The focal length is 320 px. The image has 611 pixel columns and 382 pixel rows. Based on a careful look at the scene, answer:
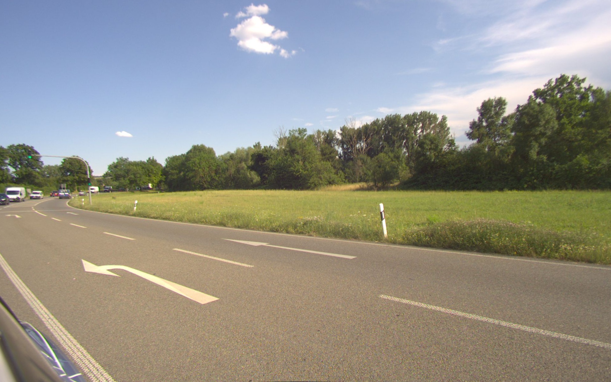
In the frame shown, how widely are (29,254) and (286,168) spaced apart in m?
63.9

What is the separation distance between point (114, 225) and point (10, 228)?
15.0ft

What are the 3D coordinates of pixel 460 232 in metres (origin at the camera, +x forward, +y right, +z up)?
(7.86, 3.97, -1.02)

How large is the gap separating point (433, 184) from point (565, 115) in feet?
68.2

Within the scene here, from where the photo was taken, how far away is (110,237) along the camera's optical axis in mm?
11301

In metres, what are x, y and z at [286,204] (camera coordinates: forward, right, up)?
(23.86, -1.05, -1.06)

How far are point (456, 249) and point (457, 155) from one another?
37083mm

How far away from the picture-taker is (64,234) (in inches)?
479

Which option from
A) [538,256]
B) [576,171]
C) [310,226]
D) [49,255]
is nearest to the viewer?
[538,256]

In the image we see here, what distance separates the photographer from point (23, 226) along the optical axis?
16.0m

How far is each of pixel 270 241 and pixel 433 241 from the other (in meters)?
4.47

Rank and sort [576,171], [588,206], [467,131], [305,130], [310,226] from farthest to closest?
[305,130]
[467,131]
[576,171]
[588,206]
[310,226]

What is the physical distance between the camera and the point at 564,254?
6.36 meters

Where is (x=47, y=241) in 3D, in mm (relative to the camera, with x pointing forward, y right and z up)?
(10615, -8452, -1661)

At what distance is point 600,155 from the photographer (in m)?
30.2

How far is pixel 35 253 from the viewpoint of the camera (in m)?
8.36

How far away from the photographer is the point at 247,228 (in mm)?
12859

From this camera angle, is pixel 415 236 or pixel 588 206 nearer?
pixel 415 236

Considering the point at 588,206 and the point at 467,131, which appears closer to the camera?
the point at 588,206

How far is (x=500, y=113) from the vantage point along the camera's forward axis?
40.9 metres

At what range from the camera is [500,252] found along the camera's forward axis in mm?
6940

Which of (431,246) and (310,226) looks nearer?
(431,246)

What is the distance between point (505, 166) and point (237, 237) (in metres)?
36.9
